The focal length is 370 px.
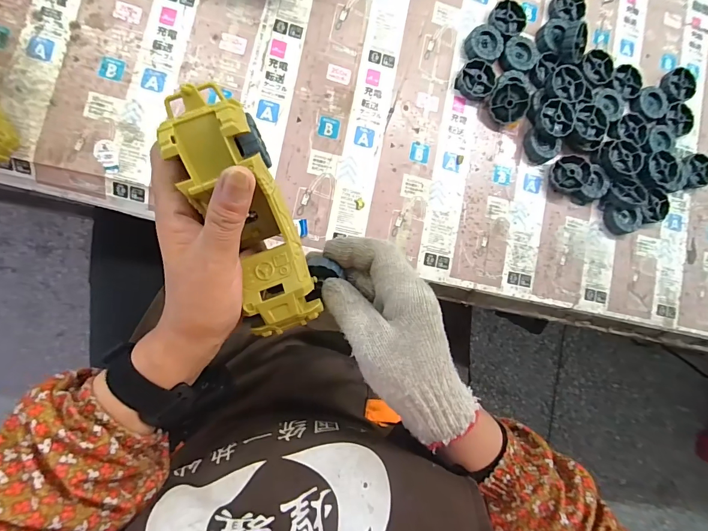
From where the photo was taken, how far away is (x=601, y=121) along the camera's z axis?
394 millimetres

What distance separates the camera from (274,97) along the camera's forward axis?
35.4cm

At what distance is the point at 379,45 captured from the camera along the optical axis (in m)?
0.375

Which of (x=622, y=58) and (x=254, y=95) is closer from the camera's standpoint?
(x=254, y=95)

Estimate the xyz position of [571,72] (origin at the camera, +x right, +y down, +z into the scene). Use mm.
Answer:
(228, -203, 387)

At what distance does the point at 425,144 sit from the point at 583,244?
0.209 metres

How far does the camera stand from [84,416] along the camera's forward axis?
234mm

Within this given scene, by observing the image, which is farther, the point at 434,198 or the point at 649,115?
the point at 649,115

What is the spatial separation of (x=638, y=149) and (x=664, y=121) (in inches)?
2.37

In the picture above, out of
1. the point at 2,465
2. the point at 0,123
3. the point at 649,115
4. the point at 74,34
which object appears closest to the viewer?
the point at 2,465

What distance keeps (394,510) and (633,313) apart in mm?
352

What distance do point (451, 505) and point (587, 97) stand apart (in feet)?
1.414

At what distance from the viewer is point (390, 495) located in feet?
0.840

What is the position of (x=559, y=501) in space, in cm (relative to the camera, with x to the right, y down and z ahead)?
(15.7, 18.1, 28.3)

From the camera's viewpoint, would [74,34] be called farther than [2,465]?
Yes

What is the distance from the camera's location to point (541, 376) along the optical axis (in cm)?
113.4

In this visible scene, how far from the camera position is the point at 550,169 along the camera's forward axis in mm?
400

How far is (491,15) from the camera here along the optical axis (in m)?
0.394

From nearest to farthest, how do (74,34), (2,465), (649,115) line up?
(2,465), (74,34), (649,115)

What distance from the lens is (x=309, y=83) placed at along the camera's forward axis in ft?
1.181

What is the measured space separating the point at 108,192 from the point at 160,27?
0.520ft

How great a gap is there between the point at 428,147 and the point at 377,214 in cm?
9.0

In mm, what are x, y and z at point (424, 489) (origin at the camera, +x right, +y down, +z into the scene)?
(49, 155, 256)
